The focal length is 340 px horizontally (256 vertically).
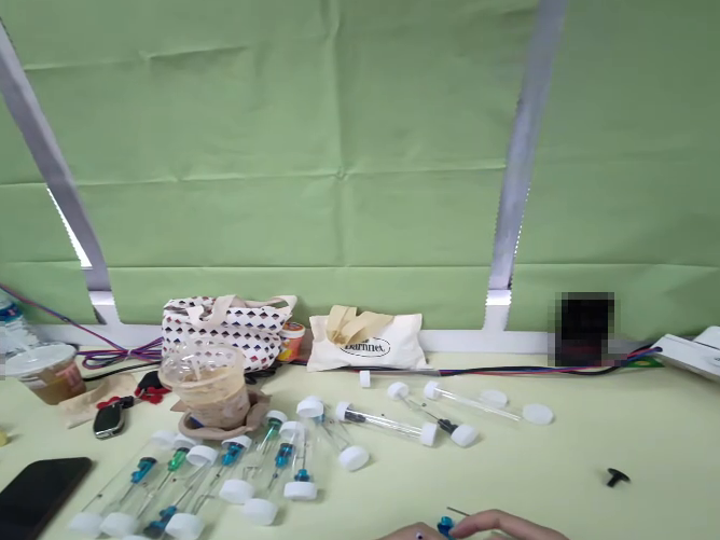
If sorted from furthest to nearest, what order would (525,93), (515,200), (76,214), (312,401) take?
(76,214) → (515,200) → (525,93) → (312,401)

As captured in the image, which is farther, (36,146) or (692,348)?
(36,146)

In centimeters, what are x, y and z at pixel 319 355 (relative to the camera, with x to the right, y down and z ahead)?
(-7.2, 20.5, 58.5)

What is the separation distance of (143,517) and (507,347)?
0.59 meters

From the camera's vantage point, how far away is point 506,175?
553 millimetres

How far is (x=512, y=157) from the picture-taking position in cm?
54.5

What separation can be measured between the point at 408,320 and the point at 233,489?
0.40m

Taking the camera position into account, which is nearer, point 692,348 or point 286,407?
point 286,407

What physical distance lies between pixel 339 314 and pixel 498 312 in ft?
0.91

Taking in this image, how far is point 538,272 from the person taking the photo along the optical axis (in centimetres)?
56.5

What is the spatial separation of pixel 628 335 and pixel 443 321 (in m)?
0.29

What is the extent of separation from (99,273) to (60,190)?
8.72 inches

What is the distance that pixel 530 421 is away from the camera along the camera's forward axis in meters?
0.45

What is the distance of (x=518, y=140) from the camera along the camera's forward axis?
1.759 feet

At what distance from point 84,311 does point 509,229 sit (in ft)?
2.76

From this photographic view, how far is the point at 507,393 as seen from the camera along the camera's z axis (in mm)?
499

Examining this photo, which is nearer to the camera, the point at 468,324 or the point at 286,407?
the point at 286,407

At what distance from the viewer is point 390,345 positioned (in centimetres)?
56.8

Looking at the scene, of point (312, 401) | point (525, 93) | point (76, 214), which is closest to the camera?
point (312, 401)

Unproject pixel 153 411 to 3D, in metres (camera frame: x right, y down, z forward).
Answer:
(-0.328, 0.300, 0.495)

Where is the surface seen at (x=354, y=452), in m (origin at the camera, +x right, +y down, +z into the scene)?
(-0.006, 0.287, 0.372)

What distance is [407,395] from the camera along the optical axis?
0.50m

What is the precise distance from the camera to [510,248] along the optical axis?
607 millimetres
